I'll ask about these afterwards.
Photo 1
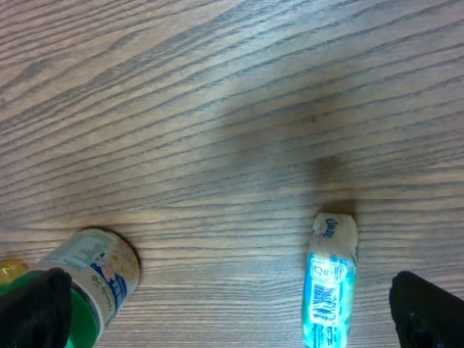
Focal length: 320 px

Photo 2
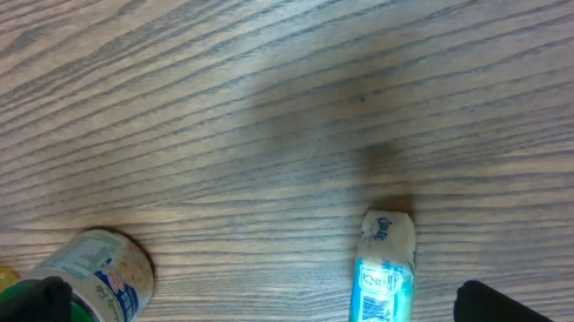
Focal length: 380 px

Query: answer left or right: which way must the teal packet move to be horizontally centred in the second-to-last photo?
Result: left
